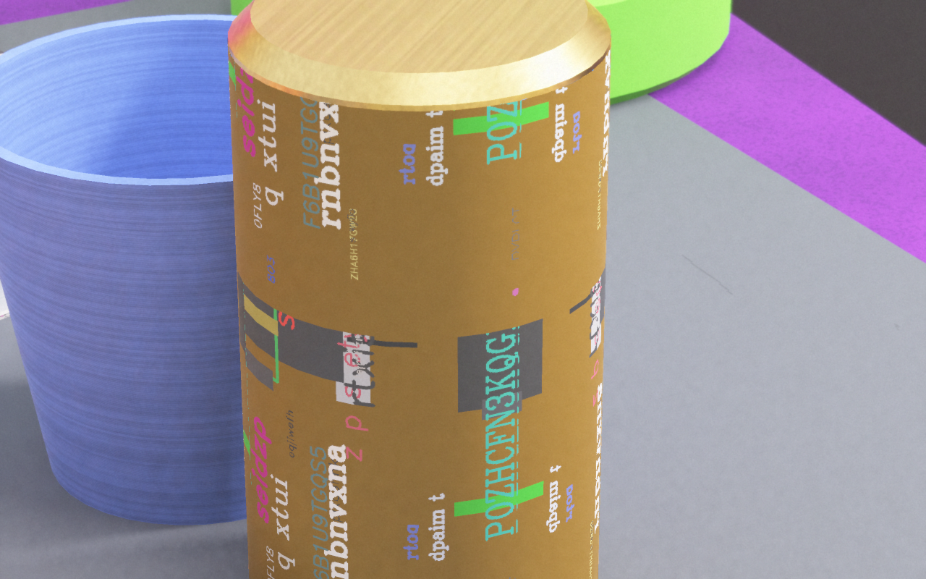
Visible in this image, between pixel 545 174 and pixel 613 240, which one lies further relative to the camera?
pixel 613 240

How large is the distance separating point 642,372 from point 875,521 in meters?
0.077

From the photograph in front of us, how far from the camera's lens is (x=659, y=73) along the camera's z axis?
762mm

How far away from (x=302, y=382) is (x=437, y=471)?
0.028m

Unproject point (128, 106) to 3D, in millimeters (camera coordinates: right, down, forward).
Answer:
(-71, -39, 595)

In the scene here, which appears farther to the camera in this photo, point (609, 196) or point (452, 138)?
point (609, 196)

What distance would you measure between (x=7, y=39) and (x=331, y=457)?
35.2cm

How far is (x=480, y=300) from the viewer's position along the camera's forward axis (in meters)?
0.470

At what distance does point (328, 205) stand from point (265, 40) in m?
0.030

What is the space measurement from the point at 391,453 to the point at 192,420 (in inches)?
3.06

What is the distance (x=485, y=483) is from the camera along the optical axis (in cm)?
48.6

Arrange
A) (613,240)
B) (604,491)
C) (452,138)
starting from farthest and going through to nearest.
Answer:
(613,240) > (604,491) > (452,138)

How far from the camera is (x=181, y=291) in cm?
53.0

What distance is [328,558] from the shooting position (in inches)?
19.53

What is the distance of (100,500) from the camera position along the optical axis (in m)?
0.566

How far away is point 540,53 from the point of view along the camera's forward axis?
46.3cm

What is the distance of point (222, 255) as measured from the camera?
527mm

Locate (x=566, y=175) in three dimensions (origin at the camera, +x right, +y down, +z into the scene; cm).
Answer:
(1.7, -1.9, 47.1)

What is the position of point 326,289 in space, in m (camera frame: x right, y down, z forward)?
(-0.023, 0.000, 0.472)

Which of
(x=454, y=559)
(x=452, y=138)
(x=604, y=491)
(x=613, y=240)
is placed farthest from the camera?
(x=613, y=240)

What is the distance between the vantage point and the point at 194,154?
601 millimetres

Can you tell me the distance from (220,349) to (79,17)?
303 millimetres
